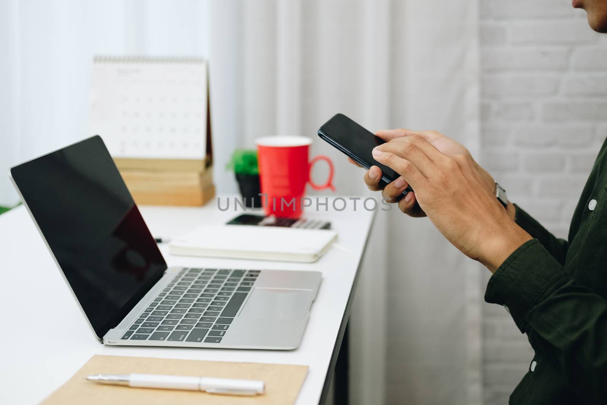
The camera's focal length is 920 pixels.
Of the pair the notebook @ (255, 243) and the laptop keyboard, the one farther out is the notebook.
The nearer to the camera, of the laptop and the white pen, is the white pen.
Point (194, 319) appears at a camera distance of 31.4 in.
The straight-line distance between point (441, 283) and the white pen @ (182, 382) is 29.6 in.
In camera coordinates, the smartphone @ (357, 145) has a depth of 37.0 in.
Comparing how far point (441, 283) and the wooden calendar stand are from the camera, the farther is point (441, 283).
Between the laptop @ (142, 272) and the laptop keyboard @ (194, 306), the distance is 2.7 in.
